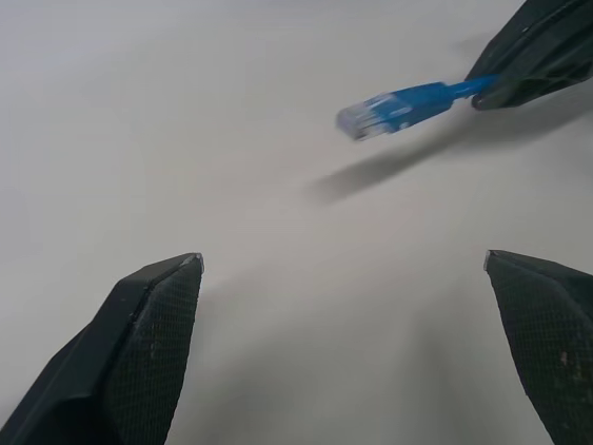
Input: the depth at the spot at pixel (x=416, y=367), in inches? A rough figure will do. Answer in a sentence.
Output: The spot at pixel (x=416, y=367) has a depth from the camera of 5 in.
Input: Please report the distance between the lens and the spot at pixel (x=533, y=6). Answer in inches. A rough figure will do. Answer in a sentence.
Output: The scene depth at the spot at pixel (x=533, y=6) is 6 in.
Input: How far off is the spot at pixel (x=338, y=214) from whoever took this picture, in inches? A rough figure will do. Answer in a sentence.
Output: The camera is separated from the spot at pixel (x=338, y=214) by 6 in.
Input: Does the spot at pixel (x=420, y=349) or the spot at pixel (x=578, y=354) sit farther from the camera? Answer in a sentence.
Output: Measured from the camera, the farther of the spot at pixel (x=420, y=349) and the spot at pixel (x=578, y=354) is the spot at pixel (x=420, y=349).
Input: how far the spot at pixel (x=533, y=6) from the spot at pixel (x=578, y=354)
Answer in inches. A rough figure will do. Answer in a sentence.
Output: The segment joining the spot at pixel (x=533, y=6) and the spot at pixel (x=578, y=354) has a length of 6 in.
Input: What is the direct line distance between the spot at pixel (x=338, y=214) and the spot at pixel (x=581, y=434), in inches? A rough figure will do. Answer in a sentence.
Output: The vector from the spot at pixel (x=338, y=214) to the spot at pixel (x=581, y=434) has a length of 4 in.
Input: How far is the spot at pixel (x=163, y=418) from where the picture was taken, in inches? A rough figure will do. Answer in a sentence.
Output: The range from the camera to the spot at pixel (x=163, y=418) is 3 in.
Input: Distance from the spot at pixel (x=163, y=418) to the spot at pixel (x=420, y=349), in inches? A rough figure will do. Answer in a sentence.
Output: Taking depth into account, the spot at pixel (x=420, y=349) and the spot at pixel (x=163, y=418) are 3 in apart.
